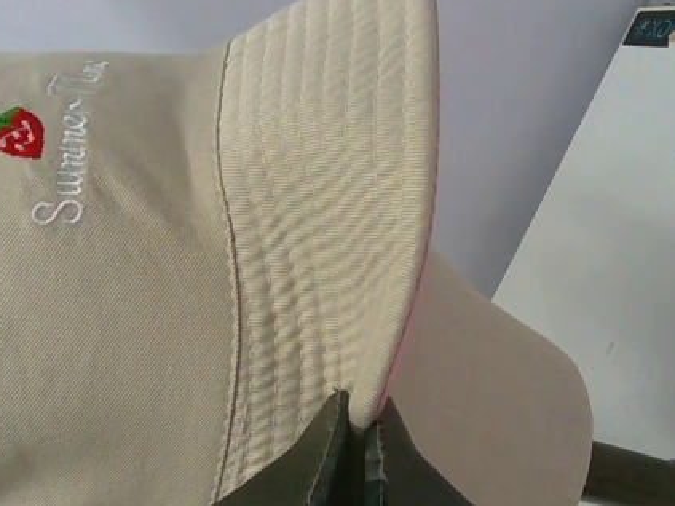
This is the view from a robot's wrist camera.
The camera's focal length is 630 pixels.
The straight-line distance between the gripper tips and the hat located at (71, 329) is 72 millimeters.
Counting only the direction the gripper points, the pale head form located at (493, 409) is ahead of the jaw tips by 27 millimeters.
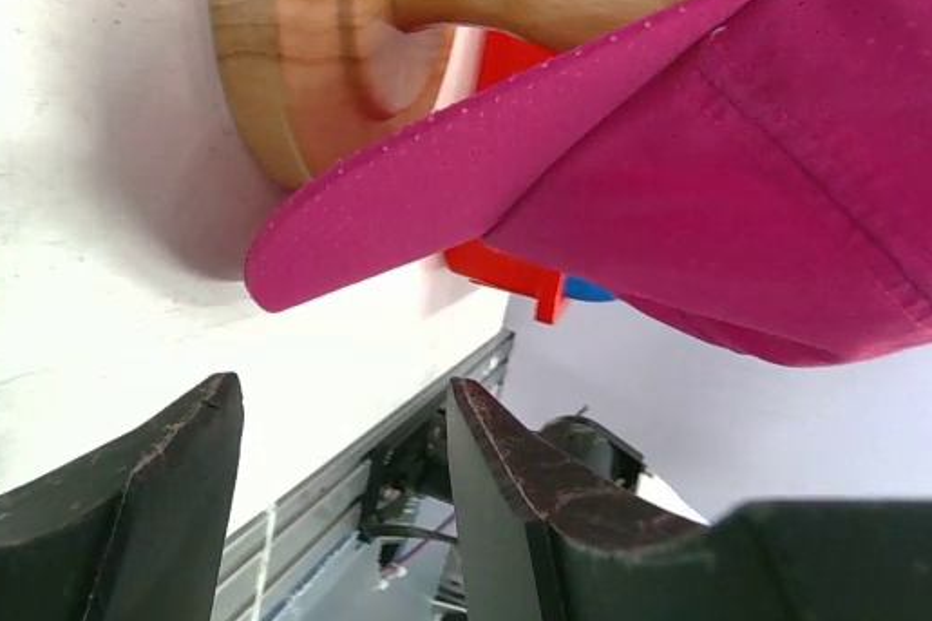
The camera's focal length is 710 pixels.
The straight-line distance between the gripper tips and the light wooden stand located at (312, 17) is 110 millimeters.
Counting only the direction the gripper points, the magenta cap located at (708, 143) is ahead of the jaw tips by 43 millimeters.
